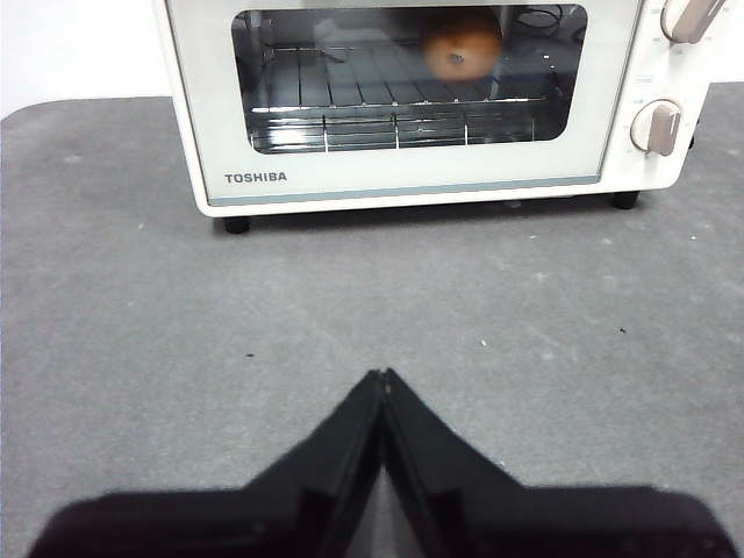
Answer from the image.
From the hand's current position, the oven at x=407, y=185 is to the right.
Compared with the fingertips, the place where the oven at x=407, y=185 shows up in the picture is higher.
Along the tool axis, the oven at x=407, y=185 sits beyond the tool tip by 28.1 centimeters.
